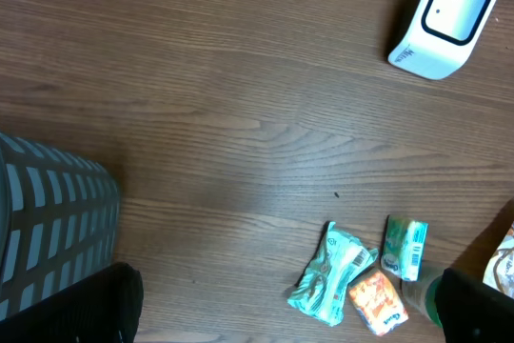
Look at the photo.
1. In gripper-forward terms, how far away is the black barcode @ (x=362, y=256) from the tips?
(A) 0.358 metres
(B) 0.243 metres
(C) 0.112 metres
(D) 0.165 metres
B
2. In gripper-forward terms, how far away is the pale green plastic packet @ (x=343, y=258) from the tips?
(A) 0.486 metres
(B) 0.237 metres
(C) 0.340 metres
B
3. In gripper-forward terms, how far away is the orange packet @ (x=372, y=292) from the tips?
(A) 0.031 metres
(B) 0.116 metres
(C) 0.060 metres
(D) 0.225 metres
D
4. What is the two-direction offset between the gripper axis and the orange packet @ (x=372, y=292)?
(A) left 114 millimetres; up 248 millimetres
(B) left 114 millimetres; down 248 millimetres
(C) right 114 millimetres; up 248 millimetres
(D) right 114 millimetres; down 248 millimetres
D
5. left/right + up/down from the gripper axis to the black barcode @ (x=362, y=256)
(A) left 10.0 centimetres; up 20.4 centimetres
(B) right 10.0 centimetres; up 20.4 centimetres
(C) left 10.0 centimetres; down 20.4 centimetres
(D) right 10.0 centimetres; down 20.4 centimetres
D
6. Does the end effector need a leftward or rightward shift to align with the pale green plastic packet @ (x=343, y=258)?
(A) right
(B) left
A
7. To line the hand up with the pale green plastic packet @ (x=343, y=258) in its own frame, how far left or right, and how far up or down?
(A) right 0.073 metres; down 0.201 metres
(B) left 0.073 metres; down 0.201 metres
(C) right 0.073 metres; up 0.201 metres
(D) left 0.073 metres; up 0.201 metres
A
